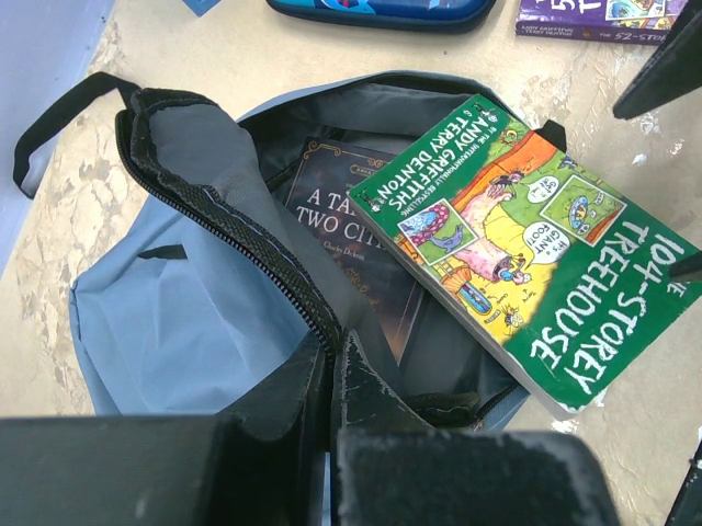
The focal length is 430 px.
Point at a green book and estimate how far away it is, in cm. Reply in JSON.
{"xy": [550, 265], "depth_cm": 26.1}
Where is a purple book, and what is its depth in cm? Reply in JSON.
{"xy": [608, 21], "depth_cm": 32.5}
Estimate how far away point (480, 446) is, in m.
0.033
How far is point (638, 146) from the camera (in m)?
0.328
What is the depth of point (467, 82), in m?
0.313
